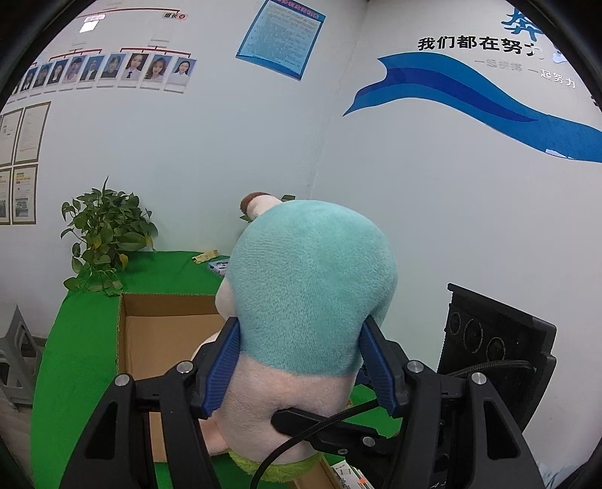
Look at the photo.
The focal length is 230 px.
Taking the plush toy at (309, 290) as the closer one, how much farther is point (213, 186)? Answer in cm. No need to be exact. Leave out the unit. 103
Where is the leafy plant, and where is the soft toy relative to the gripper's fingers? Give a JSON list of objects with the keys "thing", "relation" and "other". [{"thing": "leafy plant", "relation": "on", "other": "green surface"}, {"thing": "soft toy", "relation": "between", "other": "gripper fingers"}]
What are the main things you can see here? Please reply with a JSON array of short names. ["plush toy", "robot gripper", "cardboard box", "leafy plant", "green table covering", "grey stool", "black device with round openings", "portrait photos", "framed papers", "blue wall poster", "blue ribbon wall decoration"]
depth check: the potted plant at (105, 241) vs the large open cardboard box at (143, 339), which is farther potted plant
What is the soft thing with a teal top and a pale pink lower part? It is a plush toy.
